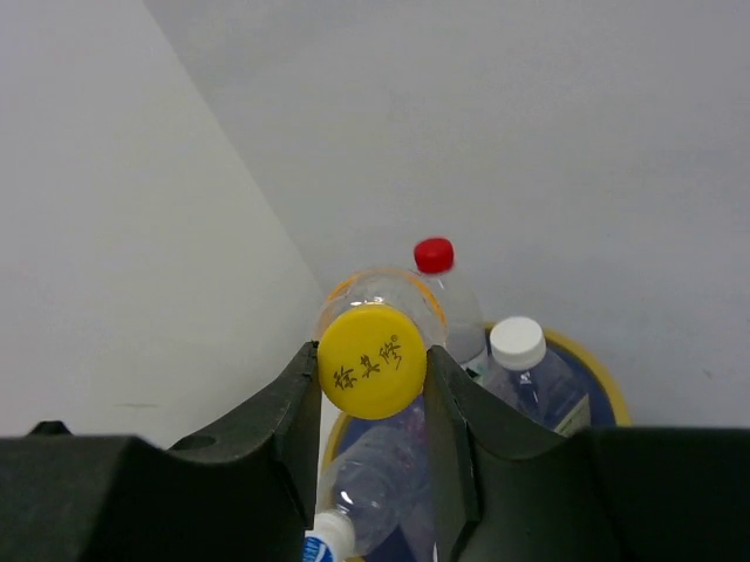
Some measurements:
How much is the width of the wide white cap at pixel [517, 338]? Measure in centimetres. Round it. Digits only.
4

